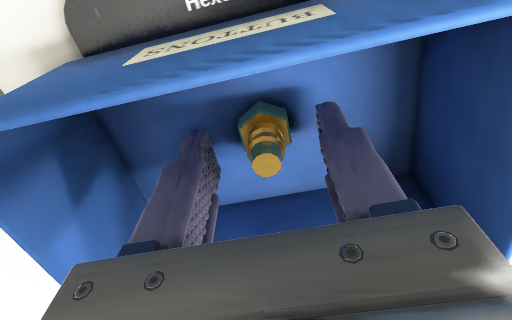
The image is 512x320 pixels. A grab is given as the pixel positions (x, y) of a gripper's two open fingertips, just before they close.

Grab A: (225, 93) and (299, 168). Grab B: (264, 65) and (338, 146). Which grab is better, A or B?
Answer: A

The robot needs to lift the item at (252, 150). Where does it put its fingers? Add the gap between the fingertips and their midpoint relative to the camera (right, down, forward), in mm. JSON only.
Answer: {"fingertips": [[219, 130], [311, 128]], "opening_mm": 51, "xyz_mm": [5, -17, 162]}

